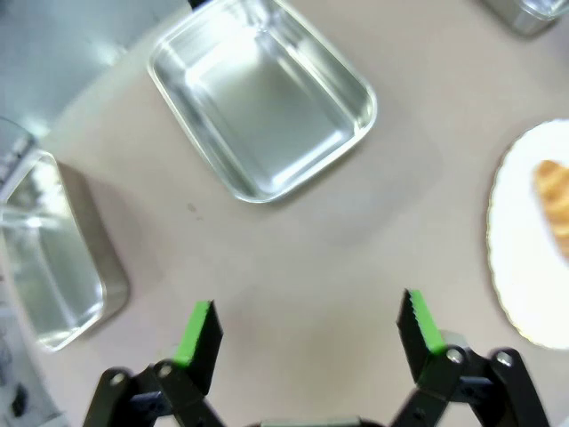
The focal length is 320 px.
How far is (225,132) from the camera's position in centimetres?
28.8

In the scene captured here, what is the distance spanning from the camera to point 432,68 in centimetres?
26.6

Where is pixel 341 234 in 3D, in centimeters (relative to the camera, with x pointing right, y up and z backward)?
(4.8, -1.4, -26.8)

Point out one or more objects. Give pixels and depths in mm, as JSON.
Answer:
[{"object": "croissant", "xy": [555, 206], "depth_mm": 211}]

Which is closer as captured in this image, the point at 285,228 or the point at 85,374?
the point at 285,228

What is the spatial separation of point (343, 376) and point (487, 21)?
39.7 centimetres

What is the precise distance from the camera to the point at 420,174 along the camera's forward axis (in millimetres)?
261

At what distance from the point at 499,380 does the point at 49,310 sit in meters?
0.385

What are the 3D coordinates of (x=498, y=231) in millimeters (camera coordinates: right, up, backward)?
(183, -11, -234)

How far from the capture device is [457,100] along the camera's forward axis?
0.260 meters

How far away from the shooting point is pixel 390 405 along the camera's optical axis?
0.249 meters

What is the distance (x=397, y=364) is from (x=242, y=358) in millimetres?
139

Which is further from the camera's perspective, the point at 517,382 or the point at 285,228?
the point at 285,228

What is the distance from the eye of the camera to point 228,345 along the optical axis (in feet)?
0.904

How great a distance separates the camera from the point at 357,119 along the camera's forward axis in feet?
0.854

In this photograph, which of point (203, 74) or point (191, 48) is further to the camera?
point (203, 74)

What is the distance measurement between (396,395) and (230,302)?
17.3 cm

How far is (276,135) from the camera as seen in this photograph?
28.0cm
